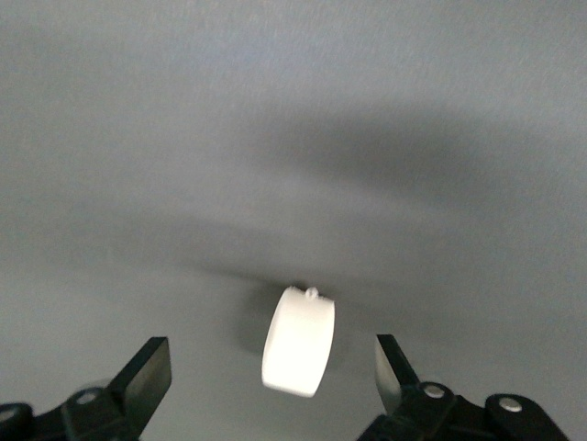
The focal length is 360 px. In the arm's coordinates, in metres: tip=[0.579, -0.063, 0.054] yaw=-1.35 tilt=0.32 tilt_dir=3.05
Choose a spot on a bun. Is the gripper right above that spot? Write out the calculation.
Bun: pixel (299, 342)
Spot straight below the gripper: (286, 300)
Offset right in the image ≈ 0.008 m
Offset up in the image ≈ -0.017 m
Image right, in the arm's axes = (cos(yaw), sin(yaw)) = (cos(-1.35), sin(-1.35)) = (0.219, -0.976)
Image up, in the arm's axes = (-sin(yaw), cos(yaw)) = (0.976, 0.219)
Move = offset right × image right + offset up × image up = 0.008 × (0.219, -0.976) + (-0.017) × (0.976, 0.219) = (-0.015, -0.012) m
Target = tip + move = (0.579, -0.063) + (-0.015, -0.012) = (0.564, -0.075) m
Distance to move = √((-0.015)² + (-0.012)²) = 0.019 m
Lined up (within 0.02 m)? 0.019 < 0.02, so yes
